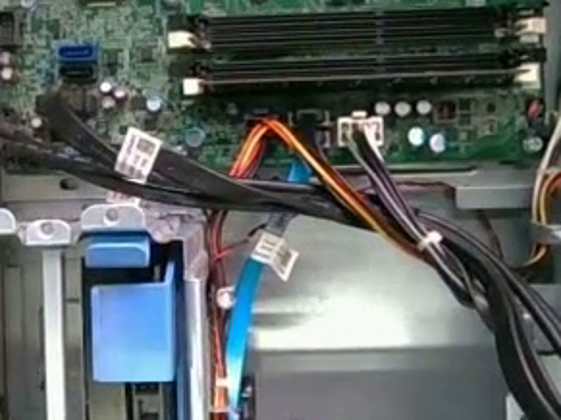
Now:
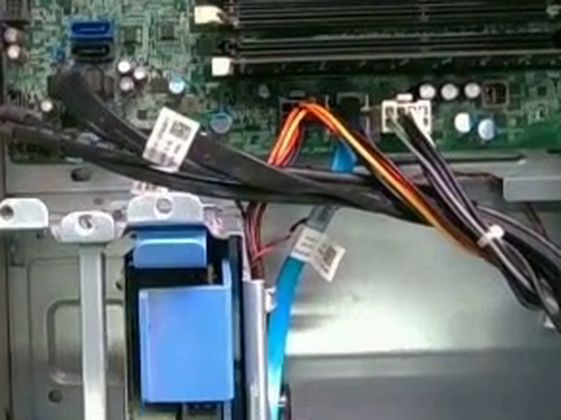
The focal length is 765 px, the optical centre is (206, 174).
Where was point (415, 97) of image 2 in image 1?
[369, 113]
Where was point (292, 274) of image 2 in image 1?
[252, 274]
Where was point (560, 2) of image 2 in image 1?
[505, 26]
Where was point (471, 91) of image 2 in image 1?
[422, 108]
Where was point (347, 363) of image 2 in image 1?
[314, 357]
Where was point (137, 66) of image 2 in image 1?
[119, 86]
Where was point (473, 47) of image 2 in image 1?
[424, 67]
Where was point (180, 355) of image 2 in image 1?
[126, 343]
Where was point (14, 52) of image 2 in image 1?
[7, 74]
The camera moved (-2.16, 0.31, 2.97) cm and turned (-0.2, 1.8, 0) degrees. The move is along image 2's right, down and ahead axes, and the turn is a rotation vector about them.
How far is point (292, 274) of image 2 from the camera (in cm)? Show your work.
Same point in image 1: (252, 274)
Lens distortion: small
Without the rotation = (252, 274) rotated by (0.2, -1.8, 0) degrees = (228, 271)
Parallax in x = 228 - 292 = -64 px
Pixels from centre = 228 - 206 = 22 px
Depth = (focal length · move right - pixels from centre · move ahead) / parallax = (765 · (-2.16) - 22 · 2.97) / (-64) = (-1652.4 - 65.34) / (-64) = -1717.74 / (-64) = 26.8 cm
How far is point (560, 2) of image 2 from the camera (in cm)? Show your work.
Same point in image 1: (505, 26)
Lens distortion: small
Without the rotation = (505, 26) rotated by (0.2, -1.8, 0) degrees = (478, 25)
Parallax in x = 478 - 560 = -82 px
Pixels from centre = 478 - 206 = 272 px
Depth = (focal length · move right - pixels from centre · move ahead) / parallax = (765 · (-2.16) - 272 · 2.97) / (-82) = (-1652.4 - 807.84) / (-82) = -2460.24 / (-82) = 30.0 cm
